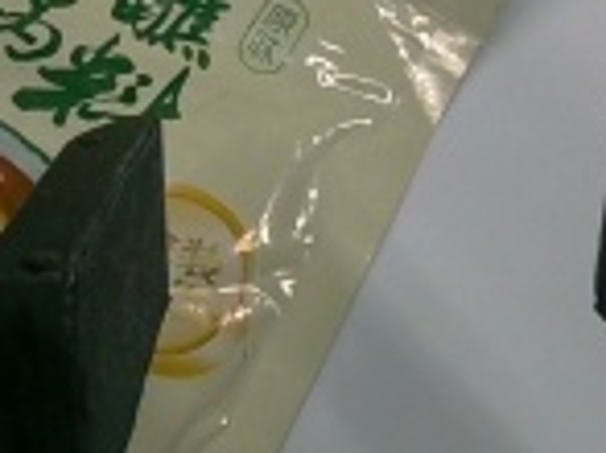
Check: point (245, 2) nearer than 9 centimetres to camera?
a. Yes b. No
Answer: b.
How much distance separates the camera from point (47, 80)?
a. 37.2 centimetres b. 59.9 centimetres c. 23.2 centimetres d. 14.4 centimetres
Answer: d.
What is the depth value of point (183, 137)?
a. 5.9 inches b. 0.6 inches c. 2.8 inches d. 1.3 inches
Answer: a.
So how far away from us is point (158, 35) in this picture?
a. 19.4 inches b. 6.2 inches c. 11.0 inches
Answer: b.
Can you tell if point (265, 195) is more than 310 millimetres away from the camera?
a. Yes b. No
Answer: b.
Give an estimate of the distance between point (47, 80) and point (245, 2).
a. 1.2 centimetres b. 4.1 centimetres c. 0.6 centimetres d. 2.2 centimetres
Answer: b.
